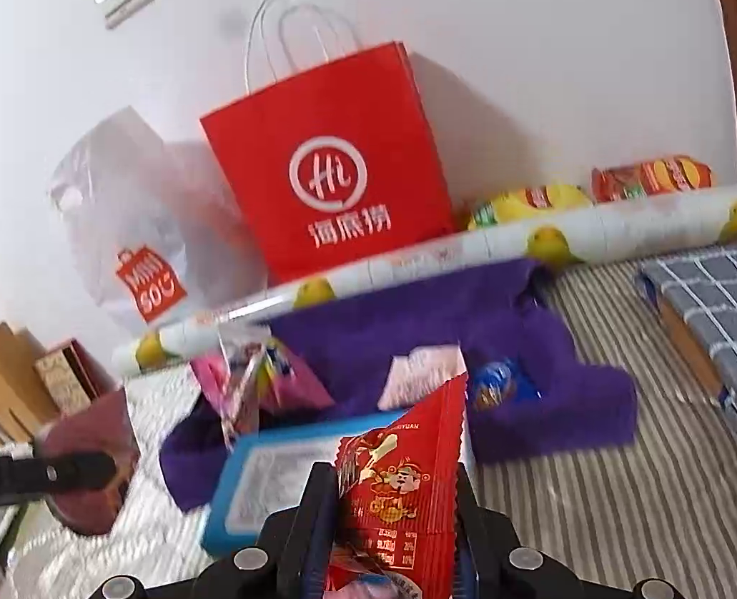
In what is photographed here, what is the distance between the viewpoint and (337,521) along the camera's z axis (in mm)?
99

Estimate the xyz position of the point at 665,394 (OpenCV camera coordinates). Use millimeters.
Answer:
(214, 61, 260)

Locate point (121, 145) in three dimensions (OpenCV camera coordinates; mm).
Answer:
(-289, -191, 440)

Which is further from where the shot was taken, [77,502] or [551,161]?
[551,161]

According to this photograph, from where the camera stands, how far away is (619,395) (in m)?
0.24

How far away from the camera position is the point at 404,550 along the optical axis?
8.2cm

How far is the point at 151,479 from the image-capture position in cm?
36.6

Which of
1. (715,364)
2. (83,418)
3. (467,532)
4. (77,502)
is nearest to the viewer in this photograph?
(467,532)

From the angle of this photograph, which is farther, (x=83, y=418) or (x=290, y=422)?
(x=290, y=422)

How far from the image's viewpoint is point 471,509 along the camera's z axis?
8.4cm

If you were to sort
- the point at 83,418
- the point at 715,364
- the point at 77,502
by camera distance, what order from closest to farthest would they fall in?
1. the point at 77,502
2. the point at 83,418
3. the point at 715,364

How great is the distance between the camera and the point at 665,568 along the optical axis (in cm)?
15.9

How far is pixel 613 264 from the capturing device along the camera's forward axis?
423 millimetres

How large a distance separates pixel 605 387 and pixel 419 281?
23.2 cm

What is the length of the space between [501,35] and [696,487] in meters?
0.52

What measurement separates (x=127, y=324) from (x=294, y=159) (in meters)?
0.34

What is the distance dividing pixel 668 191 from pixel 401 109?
1.112 feet

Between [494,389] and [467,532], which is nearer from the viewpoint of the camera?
[467,532]

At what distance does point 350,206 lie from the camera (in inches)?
18.89

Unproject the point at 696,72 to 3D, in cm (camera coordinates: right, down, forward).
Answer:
(43.7, -33.7, 42.1)

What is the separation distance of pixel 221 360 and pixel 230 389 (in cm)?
6.8

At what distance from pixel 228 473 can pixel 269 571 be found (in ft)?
0.68

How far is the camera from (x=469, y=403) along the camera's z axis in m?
0.30
